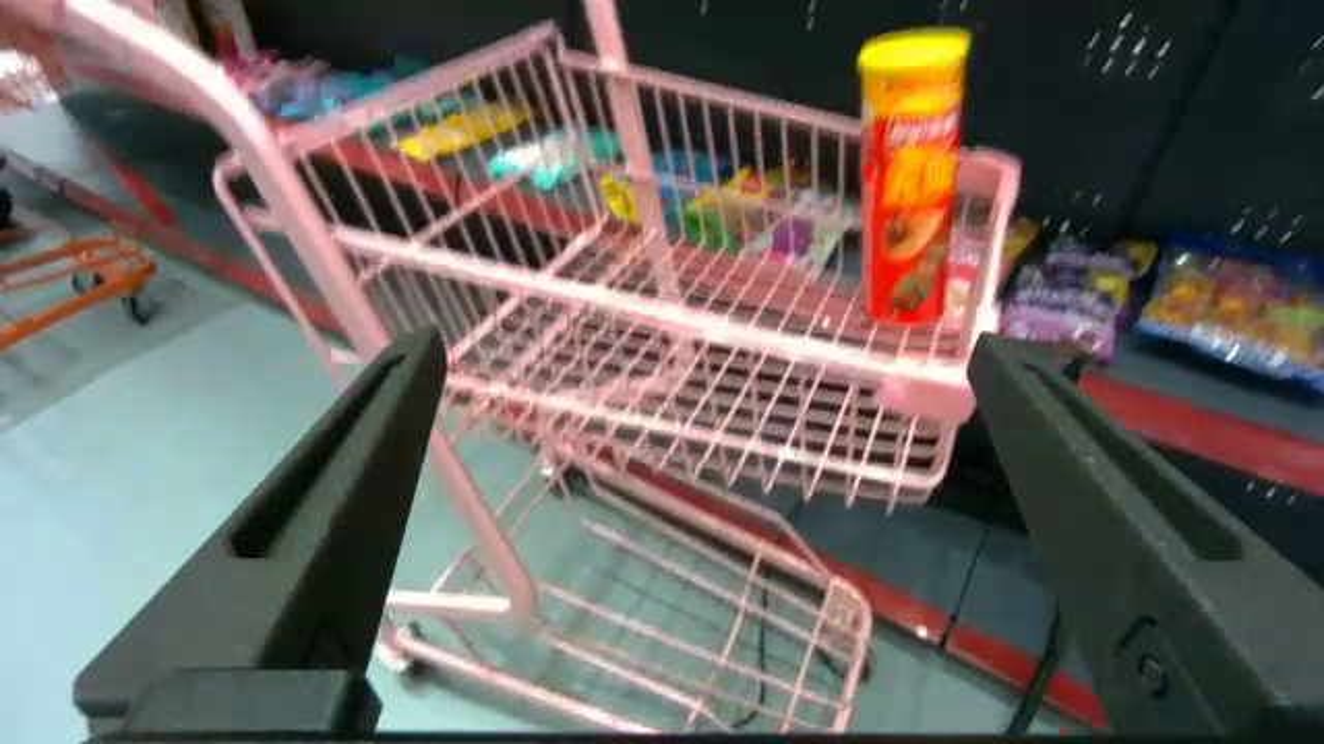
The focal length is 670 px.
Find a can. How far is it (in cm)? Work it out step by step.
Location: (913, 176)
Edges: (864, 172), (957, 179)
Span in pixels = sqrt((957 - 864)**2 + (179 - 172)**2) = 93 px
Actual span ~ 6.5 cm
Depth = focal length * actual span / span in pixels = 670 * 6.5 / 93 = 46.8 cm
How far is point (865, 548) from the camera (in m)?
0.99
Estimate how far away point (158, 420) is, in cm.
145.9
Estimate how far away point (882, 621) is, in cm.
96.8
